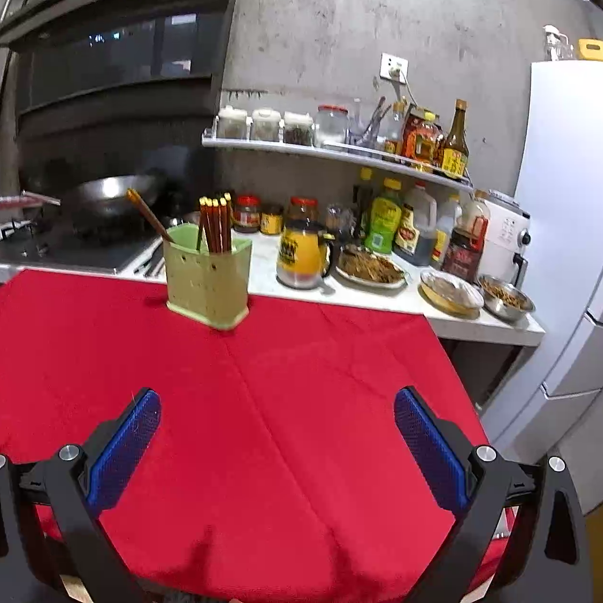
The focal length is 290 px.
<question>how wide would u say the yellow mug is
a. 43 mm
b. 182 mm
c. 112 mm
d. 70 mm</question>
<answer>c</answer>
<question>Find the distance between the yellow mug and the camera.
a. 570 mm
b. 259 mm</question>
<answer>a</answer>
